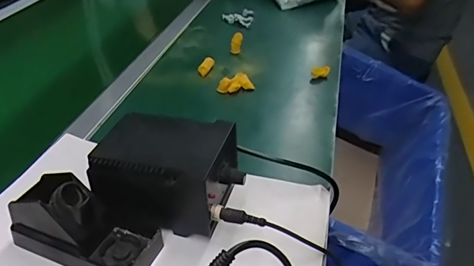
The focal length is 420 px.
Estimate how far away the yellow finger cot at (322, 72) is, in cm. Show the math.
Endpoints: (311, 72), (330, 71)
Actual size ≈ 3.6 cm
Size in the image = √((330 − 311)² + (72 − 71)²) = 19 px
Depth = focal length × actual size ÷ size in the image = 420 × 3.6 ÷ 19 = 79.6 cm
